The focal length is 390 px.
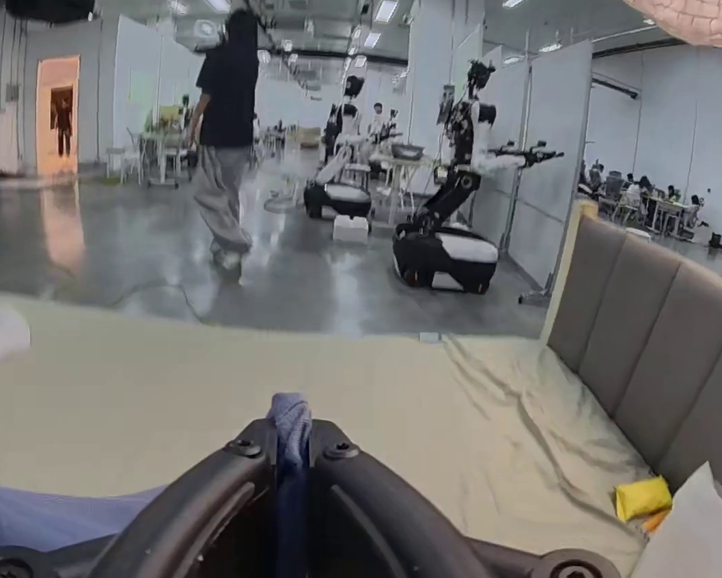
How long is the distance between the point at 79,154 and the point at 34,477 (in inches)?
281.08

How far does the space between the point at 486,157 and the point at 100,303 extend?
7.802ft

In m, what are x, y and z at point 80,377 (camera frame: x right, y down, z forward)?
(-0.520, 0.182, 0.592)

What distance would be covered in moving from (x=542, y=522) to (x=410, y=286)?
2.12 metres

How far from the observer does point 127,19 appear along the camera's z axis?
4.73m

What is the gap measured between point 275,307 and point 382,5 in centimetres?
603.6

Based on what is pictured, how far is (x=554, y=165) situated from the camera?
247.6 cm

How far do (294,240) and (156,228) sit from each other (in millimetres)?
1272

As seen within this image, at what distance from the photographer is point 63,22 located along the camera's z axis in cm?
425.2

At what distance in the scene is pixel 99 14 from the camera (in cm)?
454.0

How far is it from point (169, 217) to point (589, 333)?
372.8 cm

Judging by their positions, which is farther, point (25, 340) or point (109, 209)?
point (109, 209)

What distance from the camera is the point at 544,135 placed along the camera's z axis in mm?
2584

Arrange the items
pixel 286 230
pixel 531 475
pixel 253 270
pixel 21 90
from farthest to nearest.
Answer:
pixel 21 90
pixel 286 230
pixel 253 270
pixel 531 475

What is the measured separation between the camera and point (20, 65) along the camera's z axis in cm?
427.9

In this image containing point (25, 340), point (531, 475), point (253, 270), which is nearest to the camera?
point (531, 475)

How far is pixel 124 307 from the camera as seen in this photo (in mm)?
1760

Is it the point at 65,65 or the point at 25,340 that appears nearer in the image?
the point at 25,340

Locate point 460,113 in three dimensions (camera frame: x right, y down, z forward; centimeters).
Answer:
(64.8, -106.8, 221.9)

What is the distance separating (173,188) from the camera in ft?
15.58

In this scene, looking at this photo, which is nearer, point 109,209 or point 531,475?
point 531,475

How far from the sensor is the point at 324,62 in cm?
611.1

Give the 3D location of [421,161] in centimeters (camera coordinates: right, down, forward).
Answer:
(63.7, -127.7, 379.0)
